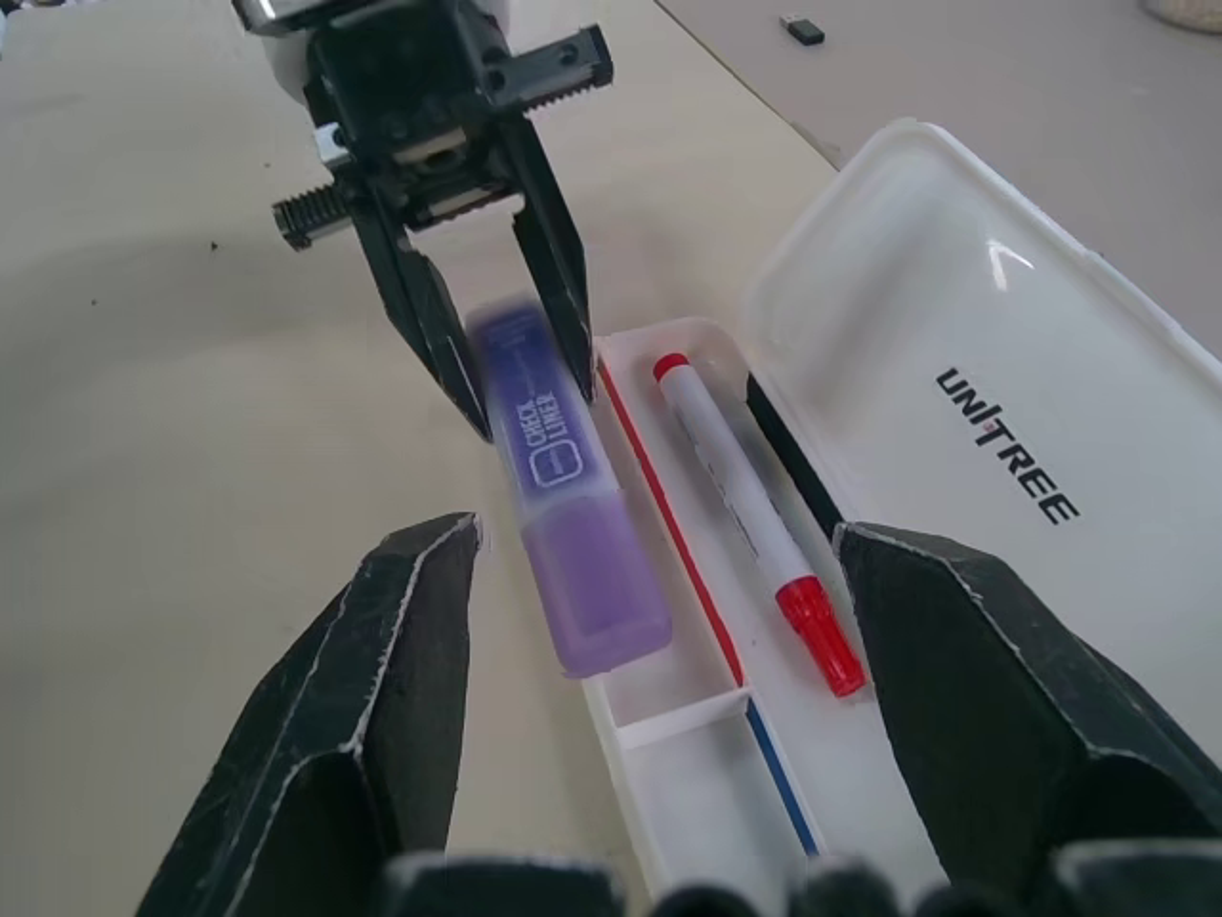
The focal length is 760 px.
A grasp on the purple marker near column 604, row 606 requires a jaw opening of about 2 cm.
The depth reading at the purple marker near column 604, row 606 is 16 cm.
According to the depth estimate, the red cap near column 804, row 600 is 21 cm from the camera.
